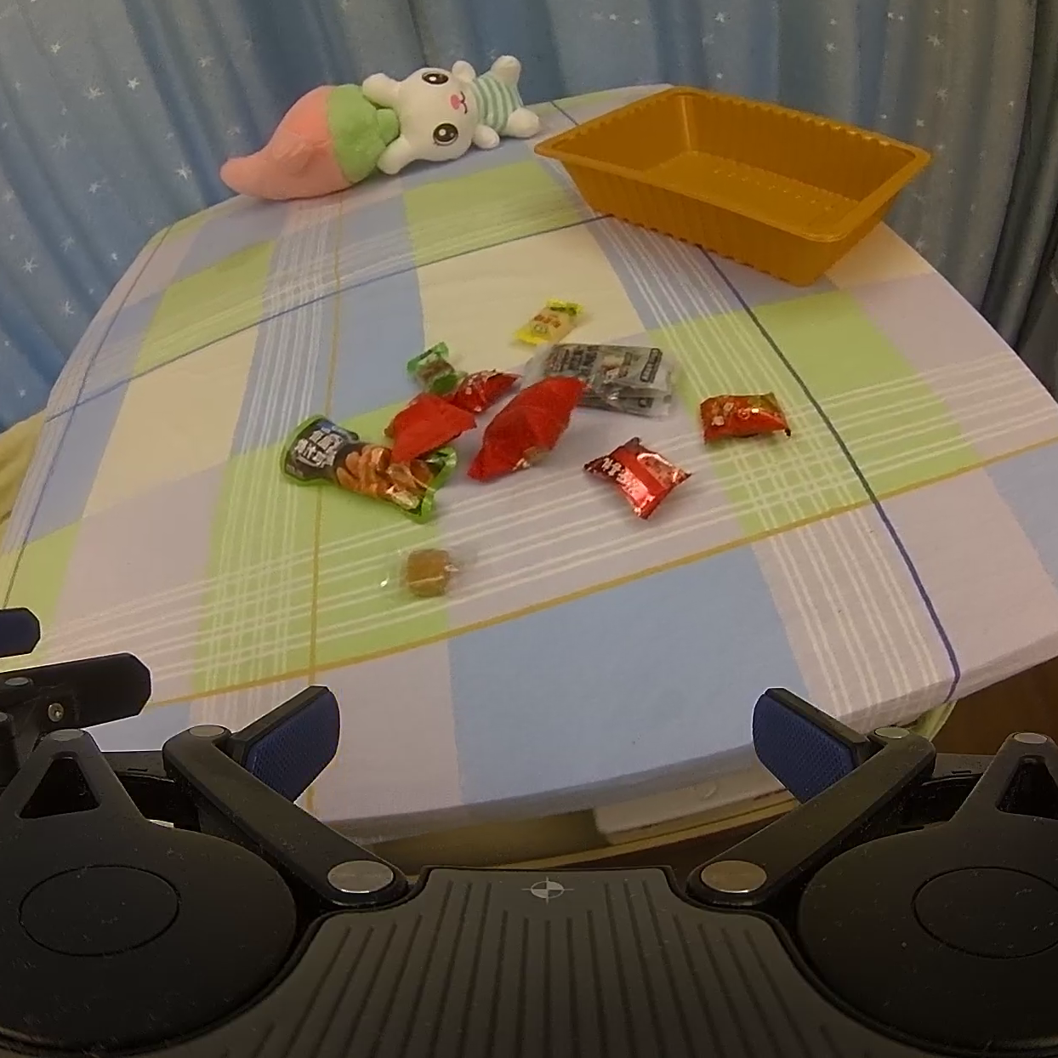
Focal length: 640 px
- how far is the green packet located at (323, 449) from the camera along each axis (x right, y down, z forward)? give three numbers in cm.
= (-13.1, -5.4, 35.8)
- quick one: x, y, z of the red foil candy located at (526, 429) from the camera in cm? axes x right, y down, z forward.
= (-0.9, -5.5, 31.6)
